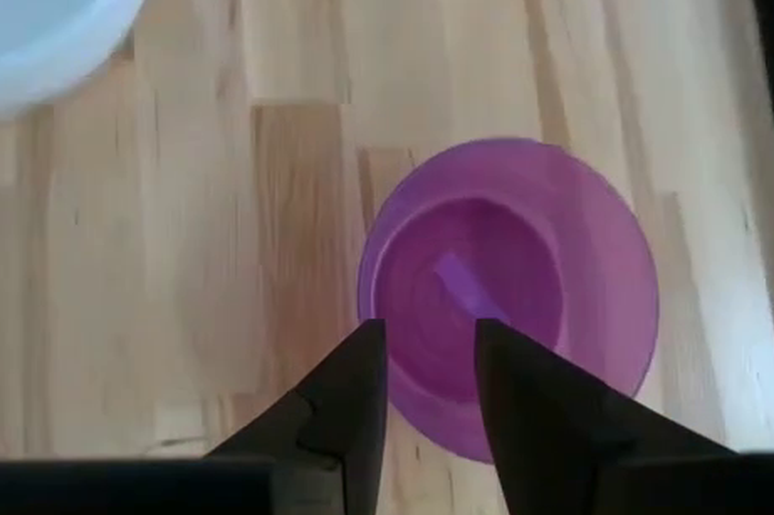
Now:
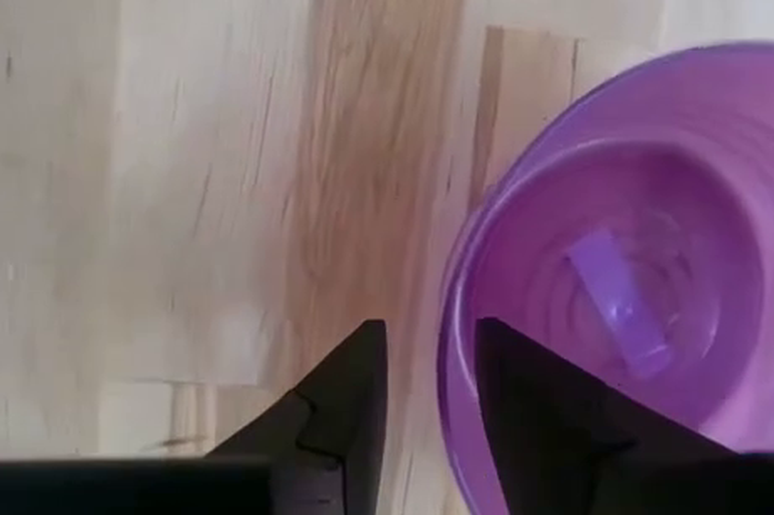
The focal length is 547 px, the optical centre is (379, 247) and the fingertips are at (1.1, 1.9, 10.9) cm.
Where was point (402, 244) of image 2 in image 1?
[331, 285]
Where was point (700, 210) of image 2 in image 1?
[507, 232]
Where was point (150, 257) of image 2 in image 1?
[175, 318]
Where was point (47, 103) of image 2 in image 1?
[102, 233]
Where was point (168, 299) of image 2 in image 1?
[191, 343]
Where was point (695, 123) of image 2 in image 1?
[488, 184]
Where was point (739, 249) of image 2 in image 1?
[535, 252]
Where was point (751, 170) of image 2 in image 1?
[530, 206]
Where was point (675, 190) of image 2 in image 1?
[488, 223]
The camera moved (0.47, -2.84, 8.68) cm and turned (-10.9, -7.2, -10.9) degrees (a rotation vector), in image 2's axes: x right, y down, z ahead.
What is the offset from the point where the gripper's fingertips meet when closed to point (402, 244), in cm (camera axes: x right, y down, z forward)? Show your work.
Match in image 1: (331, 285)
Lens distortion: small
Without the rotation = (331, 285) rotated by (10.9, 7.2, 10.9) degrees = (403, 178)
Shift in y = 178 - 244 = -66 px
Pixels from centre = 178 - 247 = -69 px
Depth = (focal length * move down - pixels from centre * move ahead) / shift = (547 * (-2.84) - (-69) * 8.68) / (-66) = (-1553.48 - (-598.92)) / (-66) = -954.56 / (-66) = 14.5 cm
Right of the camera = (x - centre x) * depth / focal length = (402 - 379) * 14.5 / 547 = 0.6 cm
Down from the camera = (y - centre y) * depth / focal length = (244 - 247) * 14.5 / 547 = -0.1 cm
Offset = (right, down, depth) - fingertips = (0.6, -0.1, 14.5) - (1.1, 1.9, 10.9) = (-0.5, -2.0, 3.6) cm
Is that point where the fingertips would close? no
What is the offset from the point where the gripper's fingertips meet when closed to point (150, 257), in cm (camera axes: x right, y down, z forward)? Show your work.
Match in image 1: (175, 318)
Lens distortion: small
Without the rotation = (175, 318) rotated by (10.9, 7.2, 10.9) degrees = (250, 181)
Shift in x = 250 - 150 = 100 px
Pixels from centre = 250 - 379 = -129 px
Depth = (focal length * move right - pixels from centre * move ahead) / shift = (547 * 0.47 - (-129) * 8.68) / 100 = (257.09 - (-1119.72)) / 100 = 1376.81 / 100 = 13.8 cm
Right of the camera = (x - centre x) * depth / focal length = (150 - 379) * 13.8 / 547 = -5.8 cm
Down from the camera = (y - centre y) * depth / focal length = (257 - 247) * 13.8 / 547 = 0.3 cm
Offset = (right, down, depth) - fingertips = (-5.8, 0.3, 13.8) - (1.1, 1.9, 10.9) = (-6.9, -1.6, 2.9) cm
Is that point where the fingertips would close? no
